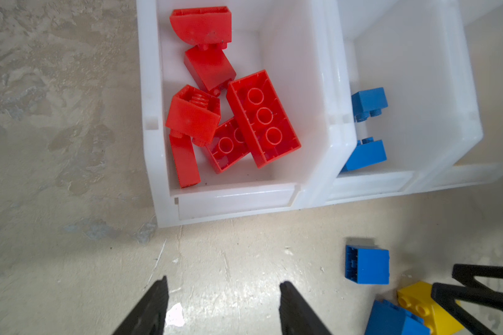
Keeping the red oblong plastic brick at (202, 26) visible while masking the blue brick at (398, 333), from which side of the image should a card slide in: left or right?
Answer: right
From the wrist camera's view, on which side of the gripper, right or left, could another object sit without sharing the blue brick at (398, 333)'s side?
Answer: left
